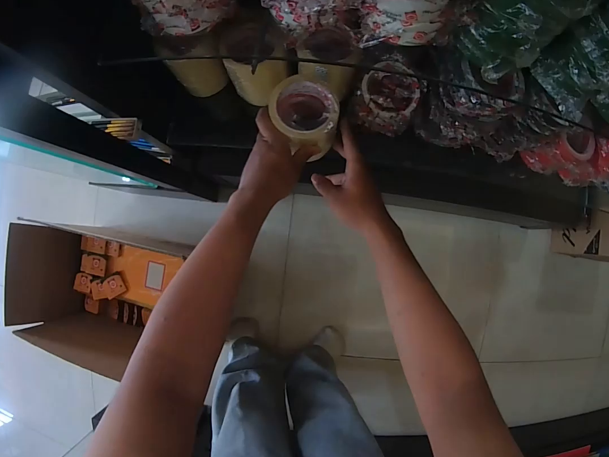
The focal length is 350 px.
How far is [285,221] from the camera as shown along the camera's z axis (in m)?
1.186

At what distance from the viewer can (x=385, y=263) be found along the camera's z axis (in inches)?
16.33

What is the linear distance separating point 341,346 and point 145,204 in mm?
909

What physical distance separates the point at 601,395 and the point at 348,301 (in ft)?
4.963

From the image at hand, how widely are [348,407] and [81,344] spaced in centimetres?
73.6

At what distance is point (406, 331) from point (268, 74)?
0.415 meters

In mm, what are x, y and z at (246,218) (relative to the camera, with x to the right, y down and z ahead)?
(-69, -12, 411)

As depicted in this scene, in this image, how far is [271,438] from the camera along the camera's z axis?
0.652 meters

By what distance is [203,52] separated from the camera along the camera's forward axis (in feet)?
1.508

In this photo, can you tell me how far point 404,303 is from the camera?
1.265 ft

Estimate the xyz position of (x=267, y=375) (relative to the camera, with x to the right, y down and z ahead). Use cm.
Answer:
(-11.0, 44.4, 98.3)

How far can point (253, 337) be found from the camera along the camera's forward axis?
112.4cm

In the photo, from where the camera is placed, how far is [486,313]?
3.843 ft

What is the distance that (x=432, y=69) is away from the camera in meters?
0.479

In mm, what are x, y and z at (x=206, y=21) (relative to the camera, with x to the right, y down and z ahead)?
(-112, -242, 341)

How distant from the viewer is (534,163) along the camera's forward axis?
55.9cm
